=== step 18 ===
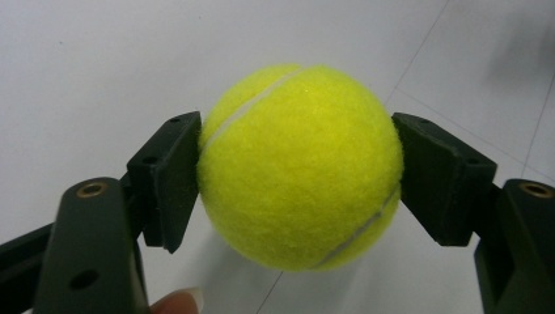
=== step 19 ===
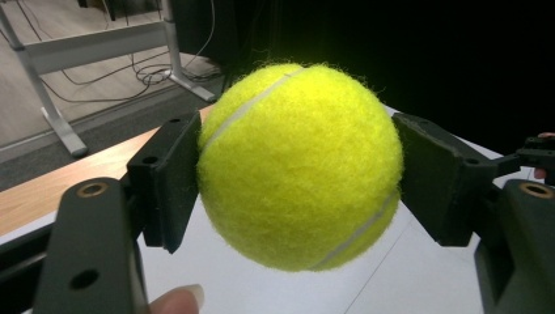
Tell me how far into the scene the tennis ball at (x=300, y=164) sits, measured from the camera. About 8.0 cm.
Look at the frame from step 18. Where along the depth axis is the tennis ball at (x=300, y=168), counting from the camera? Looks like 7.9 cm.
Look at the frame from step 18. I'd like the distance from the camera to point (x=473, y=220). About 8.0 cm from the camera.
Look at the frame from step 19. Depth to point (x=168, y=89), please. Looks like 188.5 cm.
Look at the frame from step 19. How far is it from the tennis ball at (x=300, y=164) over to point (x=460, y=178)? roughly 4.3 cm
